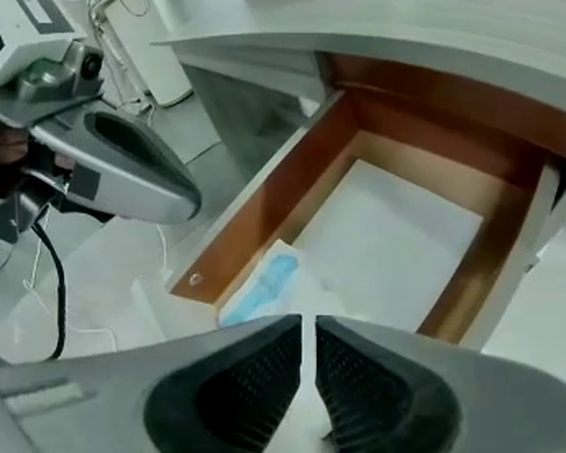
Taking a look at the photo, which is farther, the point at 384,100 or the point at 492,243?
the point at 384,100

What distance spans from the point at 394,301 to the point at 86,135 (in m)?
0.214

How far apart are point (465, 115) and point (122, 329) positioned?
1271 millimetres

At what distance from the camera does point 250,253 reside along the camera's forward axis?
232mm

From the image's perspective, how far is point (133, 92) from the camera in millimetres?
1746

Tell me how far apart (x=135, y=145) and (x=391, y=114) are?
0.679 ft

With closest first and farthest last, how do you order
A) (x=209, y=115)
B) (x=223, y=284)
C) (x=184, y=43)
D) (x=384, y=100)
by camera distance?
(x=384, y=100), (x=223, y=284), (x=184, y=43), (x=209, y=115)

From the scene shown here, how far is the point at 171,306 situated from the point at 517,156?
0.286 meters

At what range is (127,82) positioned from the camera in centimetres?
163.2

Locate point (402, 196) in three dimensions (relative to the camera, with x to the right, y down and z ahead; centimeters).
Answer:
(9.6, -2.3, 18.4)

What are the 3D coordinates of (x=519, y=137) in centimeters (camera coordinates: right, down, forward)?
(15.5, -5.5, 11.4)

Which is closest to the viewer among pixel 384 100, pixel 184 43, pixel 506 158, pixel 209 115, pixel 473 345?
pixel 473 345

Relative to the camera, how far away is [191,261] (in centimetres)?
20.4

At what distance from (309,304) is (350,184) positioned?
0.106 m

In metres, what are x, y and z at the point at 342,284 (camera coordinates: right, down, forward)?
(0.043, 0.044, 0.179)

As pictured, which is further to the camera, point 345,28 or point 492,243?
point 492,243

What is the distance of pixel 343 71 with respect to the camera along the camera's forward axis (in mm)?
184

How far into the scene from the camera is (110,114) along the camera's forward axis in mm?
142

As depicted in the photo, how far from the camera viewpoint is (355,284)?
175 millimetres

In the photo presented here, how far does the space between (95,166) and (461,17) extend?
0.684 feet

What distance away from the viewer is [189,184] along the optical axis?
15.7 centimetres

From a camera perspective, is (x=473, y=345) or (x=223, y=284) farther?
(x=223, y=284)

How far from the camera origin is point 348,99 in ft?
0.691
